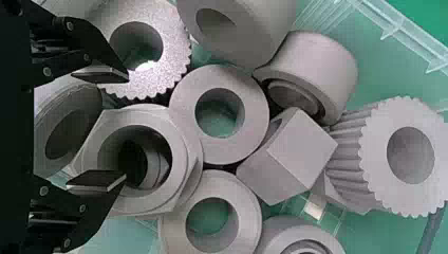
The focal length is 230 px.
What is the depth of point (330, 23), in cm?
19.4
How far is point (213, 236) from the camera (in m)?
0.250
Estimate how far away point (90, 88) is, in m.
0.198
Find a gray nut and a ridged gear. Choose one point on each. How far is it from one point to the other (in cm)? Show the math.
Gray nut: at (280, 170), depth ≈ 19.1 cm
Ridged gear: at (406, 192), depth ≈ 19.1 cm
Offset in the image plane ≈ 10.9 cm
Depth offset = 19.1 - 19.1 = 0.0 cm
Total distance = √(offset in the image plane² + depth offset²) = √(10.9² + 0.0²) = 10.9 cm
